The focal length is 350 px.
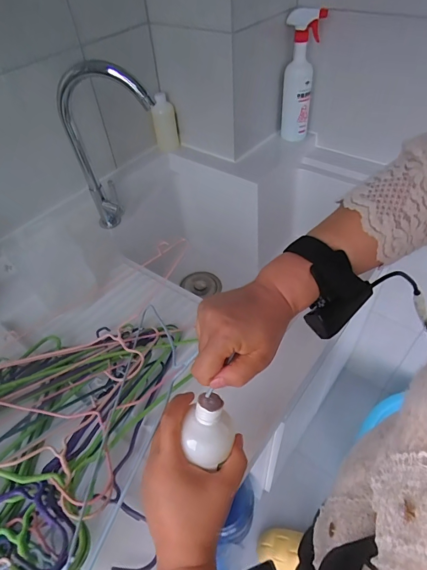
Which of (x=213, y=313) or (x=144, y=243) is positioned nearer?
(x=213, y=313)

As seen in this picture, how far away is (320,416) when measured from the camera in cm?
140.9

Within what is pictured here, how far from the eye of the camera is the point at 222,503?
28.2cm

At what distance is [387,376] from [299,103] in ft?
3.540

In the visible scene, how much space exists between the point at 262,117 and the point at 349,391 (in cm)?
110.1

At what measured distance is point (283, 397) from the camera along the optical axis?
141.2 centimetres

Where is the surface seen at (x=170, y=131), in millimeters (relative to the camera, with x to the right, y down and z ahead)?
(-112, -395, 905)

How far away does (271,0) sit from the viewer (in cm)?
87.9

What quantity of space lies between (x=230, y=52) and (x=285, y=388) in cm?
116.6

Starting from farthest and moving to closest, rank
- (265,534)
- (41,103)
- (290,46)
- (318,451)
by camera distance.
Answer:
(318,451)
(265,534)
(290,46)
(41,103)

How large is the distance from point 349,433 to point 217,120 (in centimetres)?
125.2

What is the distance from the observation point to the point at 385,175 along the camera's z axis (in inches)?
12.80

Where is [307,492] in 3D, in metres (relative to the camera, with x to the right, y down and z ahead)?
(0.343, 0.755, 1.275)

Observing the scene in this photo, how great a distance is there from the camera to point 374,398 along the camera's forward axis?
55.69 inches

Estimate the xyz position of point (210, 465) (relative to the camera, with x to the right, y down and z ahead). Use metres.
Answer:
(-0.003, 0.154, 0.298)

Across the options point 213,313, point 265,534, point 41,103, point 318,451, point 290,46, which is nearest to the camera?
point 213,313

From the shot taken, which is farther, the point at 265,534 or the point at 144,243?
the point at 265,534

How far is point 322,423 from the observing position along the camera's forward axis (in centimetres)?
140.2

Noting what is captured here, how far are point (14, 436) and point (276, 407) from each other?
1.116 meters

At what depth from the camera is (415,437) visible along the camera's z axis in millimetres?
199

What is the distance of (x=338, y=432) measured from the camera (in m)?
1.400

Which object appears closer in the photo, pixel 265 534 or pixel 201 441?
pixel 201 441

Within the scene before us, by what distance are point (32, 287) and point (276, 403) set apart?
1080 millimetres
